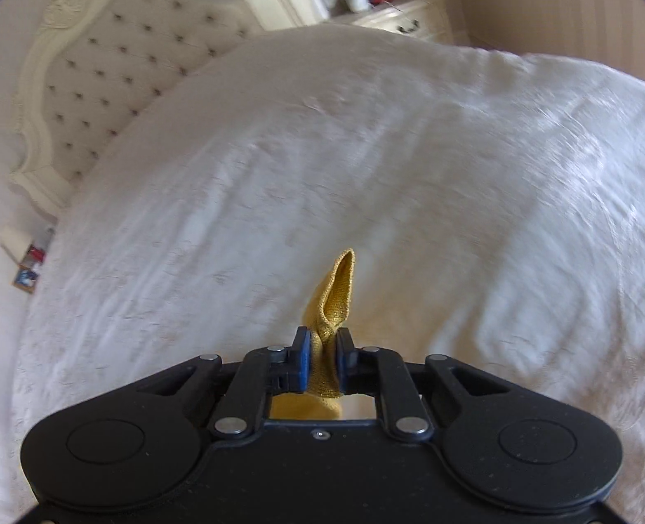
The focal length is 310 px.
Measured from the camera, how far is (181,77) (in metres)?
1.098

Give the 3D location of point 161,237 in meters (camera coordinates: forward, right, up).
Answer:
(0.561, -0.326, 0.051)

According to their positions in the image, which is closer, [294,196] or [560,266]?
[560,266]

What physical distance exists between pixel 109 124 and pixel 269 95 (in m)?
1.018

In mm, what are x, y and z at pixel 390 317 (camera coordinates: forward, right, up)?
(213, 48, -39)

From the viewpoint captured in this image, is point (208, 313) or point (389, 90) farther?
point (389, 90)

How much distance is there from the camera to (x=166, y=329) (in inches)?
15.79

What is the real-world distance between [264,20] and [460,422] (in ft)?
4.977

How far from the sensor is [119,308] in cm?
50.2

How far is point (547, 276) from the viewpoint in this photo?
5.90 inches

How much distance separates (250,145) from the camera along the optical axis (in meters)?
0.570

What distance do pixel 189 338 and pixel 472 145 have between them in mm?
392

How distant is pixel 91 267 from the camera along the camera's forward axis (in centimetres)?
70.3

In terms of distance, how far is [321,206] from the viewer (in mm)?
371

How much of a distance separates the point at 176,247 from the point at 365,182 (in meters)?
0.353

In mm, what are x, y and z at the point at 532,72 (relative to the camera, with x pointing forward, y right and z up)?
(241, 240, 218)

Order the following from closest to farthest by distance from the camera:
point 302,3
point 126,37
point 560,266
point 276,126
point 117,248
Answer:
1. point 560,266
2. point 276,126
3. point 117,248
4. point 126,37
5. point 302,3

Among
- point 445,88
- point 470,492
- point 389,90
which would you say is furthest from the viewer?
point 389,90

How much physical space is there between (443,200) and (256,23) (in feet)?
4.437

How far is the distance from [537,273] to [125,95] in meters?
1.566

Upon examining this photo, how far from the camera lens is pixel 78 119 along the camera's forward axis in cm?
100.4

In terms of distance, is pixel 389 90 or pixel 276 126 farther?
pixel 276 126

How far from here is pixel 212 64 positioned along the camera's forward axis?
0.998 meters
